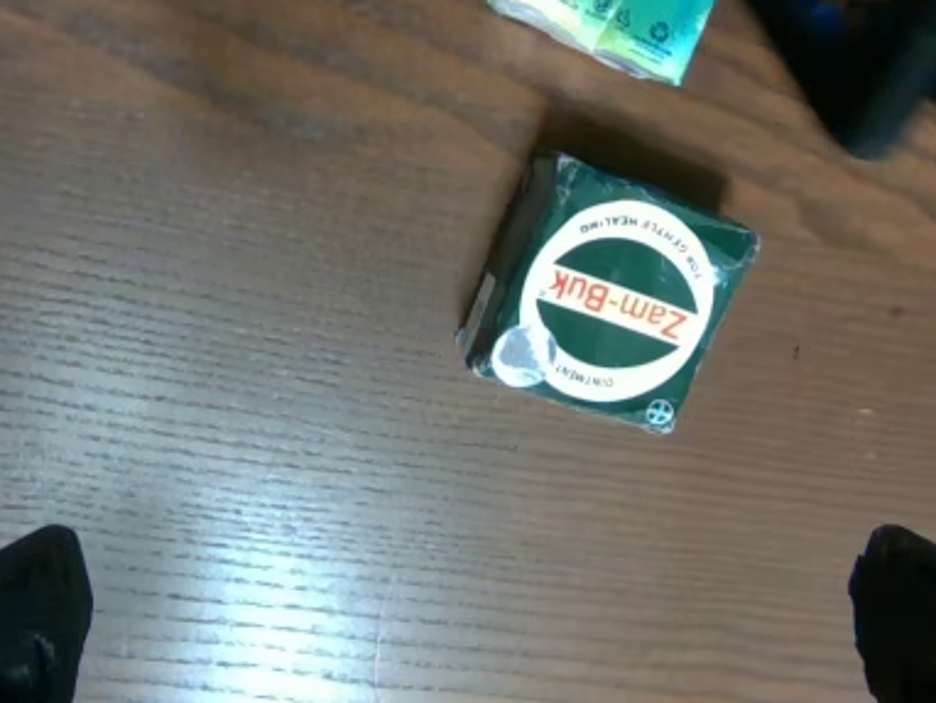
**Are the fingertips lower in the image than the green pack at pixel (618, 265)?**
Yes.

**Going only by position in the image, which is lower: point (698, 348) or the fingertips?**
In the image, the fingertips appear lower than point (698, 348).

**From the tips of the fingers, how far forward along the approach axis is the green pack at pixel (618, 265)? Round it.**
Still 0.12 meters.

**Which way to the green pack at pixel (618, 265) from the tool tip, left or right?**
That's right.

